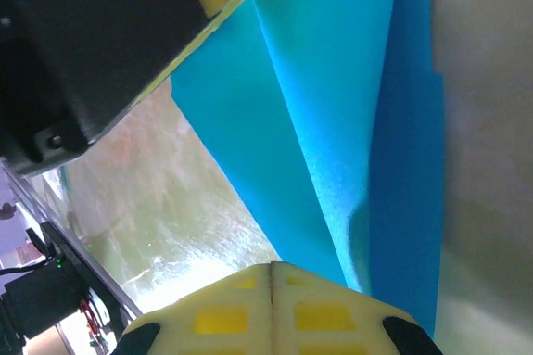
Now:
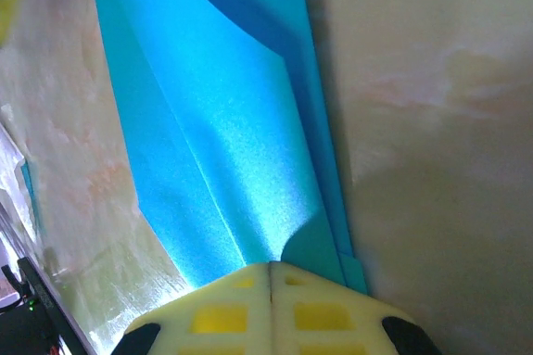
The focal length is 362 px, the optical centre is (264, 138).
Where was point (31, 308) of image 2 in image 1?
[59, 265]
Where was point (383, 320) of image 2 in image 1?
on the gripper
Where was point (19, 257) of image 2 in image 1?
[40, 222]
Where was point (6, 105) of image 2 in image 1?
hidden
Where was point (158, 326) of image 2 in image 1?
on the gripper
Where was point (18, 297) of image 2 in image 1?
[43, 258]
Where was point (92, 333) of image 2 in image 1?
[125, 279]
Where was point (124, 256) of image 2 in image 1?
[168, 185]
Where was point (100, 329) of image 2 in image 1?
[135, 272]
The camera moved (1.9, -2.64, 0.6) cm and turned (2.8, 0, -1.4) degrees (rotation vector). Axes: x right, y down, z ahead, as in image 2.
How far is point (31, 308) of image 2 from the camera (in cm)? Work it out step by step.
Match in image 1: (59, 265)
Lens distortion: small
Without the rotation = (59, 265) rotated by (-2.8, 0, 1.4) degrees = (52, 280)
Shift in y = 280 - 308 = -28 px
Pixels from centre = 280 - 138 = 142 px
Depth = (focal length · move down - pixels from centre · move ahead) / shift = (362 · (-2.64) - 142 · 0.6) / (-28) = (-955.68 - 85.2) / (-28) = -1040.88 / (-28) = 37.2 cm
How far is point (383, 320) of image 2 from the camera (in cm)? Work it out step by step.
Match in image 1: it moves with the camera, so can't triangulate
Depth by eye ≈ 6.3 cm
